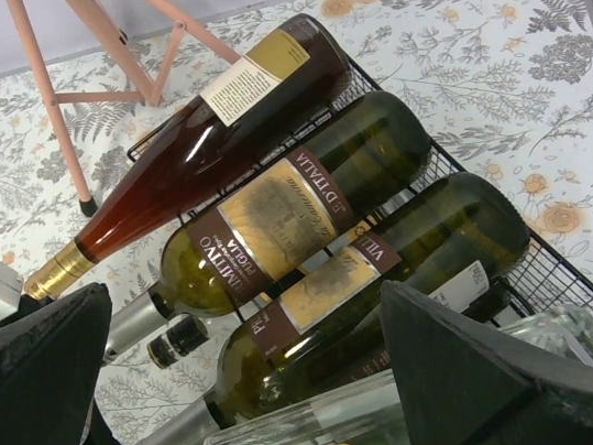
Relative to the camera, is the spot at pixel (524,423) nearer than the spot at pixel (90,128)?
A) Yes B) No
A)
How far away from the viewer does the spot at pixel (226,216) sit?
A) 32.1 cm B) 10.4 cm C) 5.9 cm D) 18.2 cm
A)
Which is the more distant of the spot at pixel (315,87) and the spot at pixel (255,354)?
A) the spot at pixel (255,354) B) the spot at pixel (315,87)
B)
